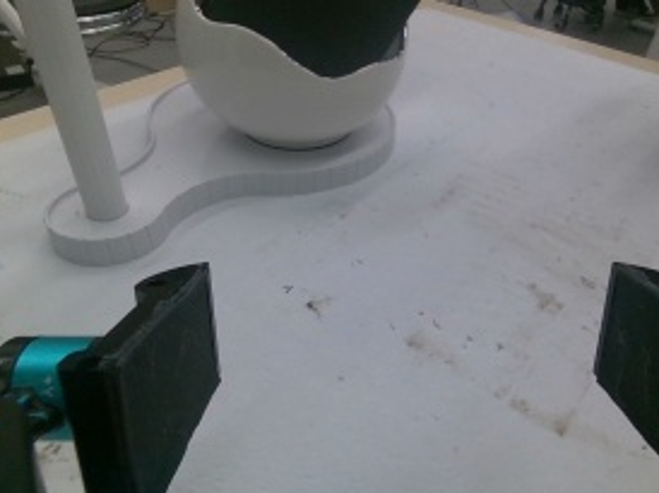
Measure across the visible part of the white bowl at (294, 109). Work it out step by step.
True size: about 11.7 cm
Edge pixels: (184, 65), (388, 96)
Size in pixels = sqrt((388 - 184)^2 + (96 - 65)^2) = 206 px
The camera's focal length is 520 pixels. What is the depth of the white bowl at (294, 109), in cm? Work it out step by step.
Distance = focal length * true size / size in pixels = 520 * 11.7 / 206 = 29.5 cm
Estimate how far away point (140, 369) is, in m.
0.075
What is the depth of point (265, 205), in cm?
30.3
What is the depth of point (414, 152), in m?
0.364
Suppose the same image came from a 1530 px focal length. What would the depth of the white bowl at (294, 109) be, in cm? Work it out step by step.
Distance = focal length * true size / size in pixels = 1530 * 11.7 / 206 = 86.9 cm
